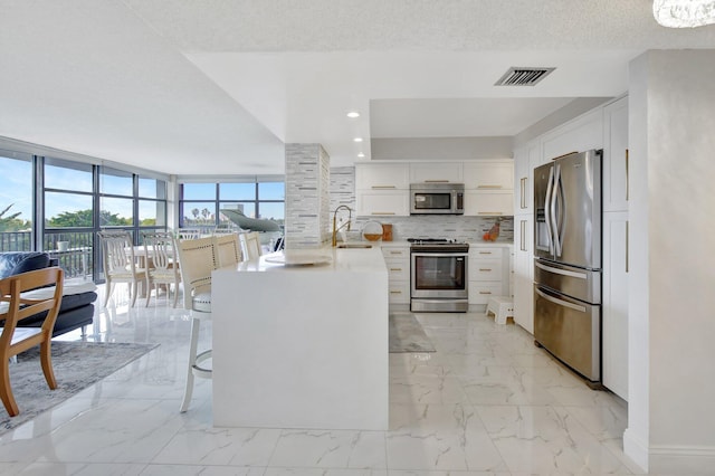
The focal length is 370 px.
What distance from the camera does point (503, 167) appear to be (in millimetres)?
5074

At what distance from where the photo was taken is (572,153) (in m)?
2.91

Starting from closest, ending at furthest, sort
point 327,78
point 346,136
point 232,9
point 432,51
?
point 232,9
point 432,51
point 327,78
point 346,136

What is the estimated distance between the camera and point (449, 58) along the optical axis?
6.10 feet

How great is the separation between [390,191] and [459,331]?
7.03ft

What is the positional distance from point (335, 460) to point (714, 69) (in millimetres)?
2666

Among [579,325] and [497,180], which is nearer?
[579,325]

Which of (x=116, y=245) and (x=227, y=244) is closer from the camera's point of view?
(x=227, y=244)

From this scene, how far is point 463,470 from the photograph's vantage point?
1.76 metres

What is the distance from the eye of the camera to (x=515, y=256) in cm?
417

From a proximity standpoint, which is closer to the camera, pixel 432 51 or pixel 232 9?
pixel 232 9

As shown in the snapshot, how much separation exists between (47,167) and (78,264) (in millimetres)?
1675

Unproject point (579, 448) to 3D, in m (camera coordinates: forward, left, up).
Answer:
(1.95, -1.18, -1.12)

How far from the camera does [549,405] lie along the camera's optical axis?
95.3 inches

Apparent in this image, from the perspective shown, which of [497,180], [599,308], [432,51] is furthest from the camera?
[497,180]

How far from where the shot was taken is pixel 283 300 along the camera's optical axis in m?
2.10

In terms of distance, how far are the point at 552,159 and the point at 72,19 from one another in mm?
3601

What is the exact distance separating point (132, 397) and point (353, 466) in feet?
5.48

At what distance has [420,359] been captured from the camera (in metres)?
3.22

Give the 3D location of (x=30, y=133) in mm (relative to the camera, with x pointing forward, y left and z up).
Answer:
(4660, 4142, 1324)

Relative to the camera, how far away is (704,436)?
1789mm

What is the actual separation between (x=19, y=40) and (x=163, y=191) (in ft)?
22.1

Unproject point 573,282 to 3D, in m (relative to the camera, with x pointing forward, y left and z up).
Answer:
(2.86, -1.68, -0.34)
